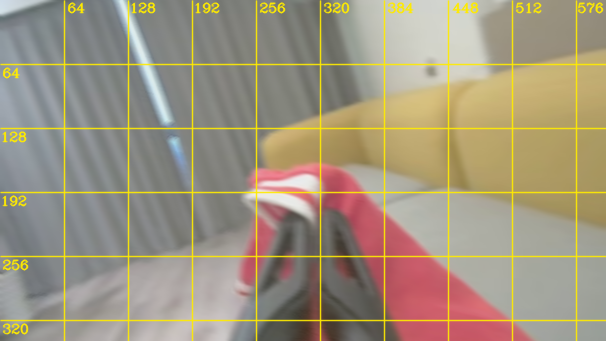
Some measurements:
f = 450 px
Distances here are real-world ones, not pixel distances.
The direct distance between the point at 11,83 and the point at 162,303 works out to 2.2 m.
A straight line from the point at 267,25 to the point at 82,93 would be 1.5 m long.
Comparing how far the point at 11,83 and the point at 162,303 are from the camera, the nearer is the point at 162,303.
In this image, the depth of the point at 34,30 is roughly 3.3 m.
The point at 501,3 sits 1.7 m from the camera.
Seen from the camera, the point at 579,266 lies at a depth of 0.8 m.
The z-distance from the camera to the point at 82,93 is 3.4 m.
